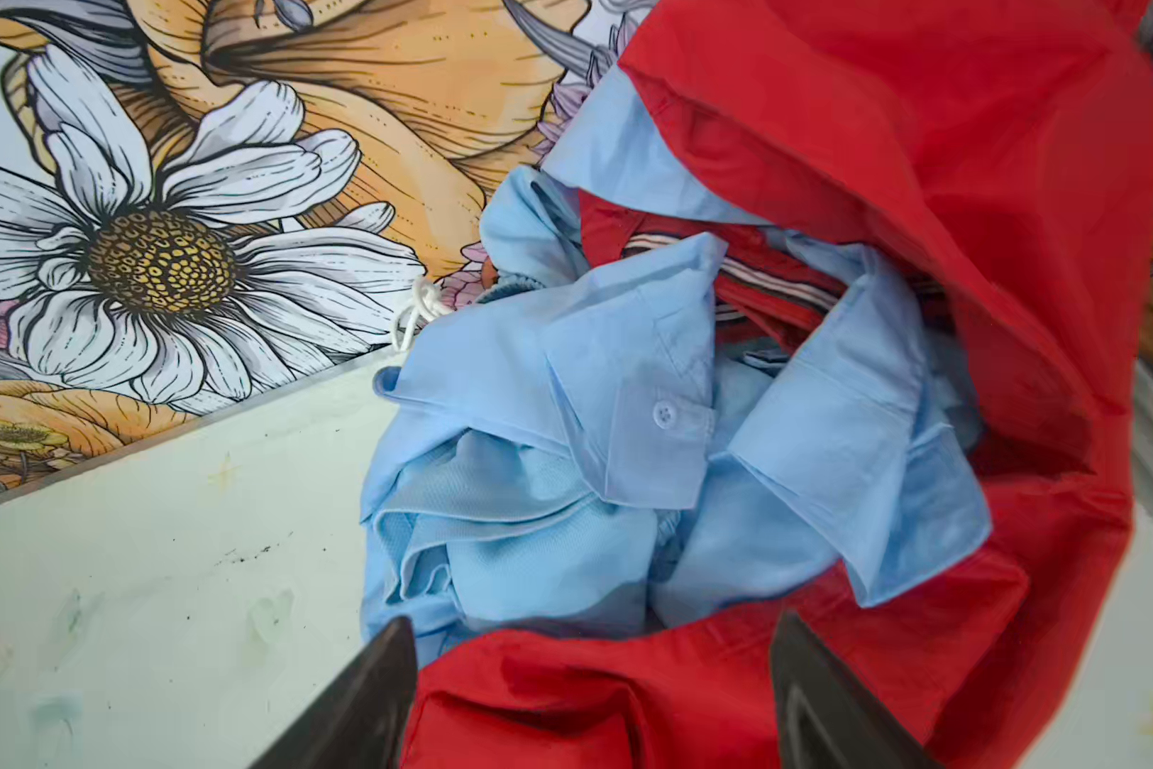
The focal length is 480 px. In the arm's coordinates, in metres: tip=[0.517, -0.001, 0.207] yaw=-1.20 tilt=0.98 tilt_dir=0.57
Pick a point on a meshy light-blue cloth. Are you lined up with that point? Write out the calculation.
Meshy light-blue cloth: at (514, 551)
Going straight down, the gripper lands at: (670, 636)
Gap right in the image: about -0.068 m
Gap up in the image: about 0.033 m
Image right, in the arm's axes = (cos(yaw), sin(yaw)) = (cos(-1.20), sin(-1.20)) = (0.362, -0.932)
Image up, in the arm's axes = (-sin(yaw), cos(yaw)) = (0.932, 0.362)
Move = gap right * image right + gap up * image up = -0.068 * (0.362, -0.932) + 0.033 * (0.932, 0.362) = (0.006, 0.075) m
Goal = tip + move = (0.517, -0.001) + (0.006, 0.075) = (0.523, 0.074) m
Distance to move = sqrt(0.006^2 + 0.075^2) = 0.075 m
Lined up (within 0.02 m)? 0.075 >= 0.02, so no
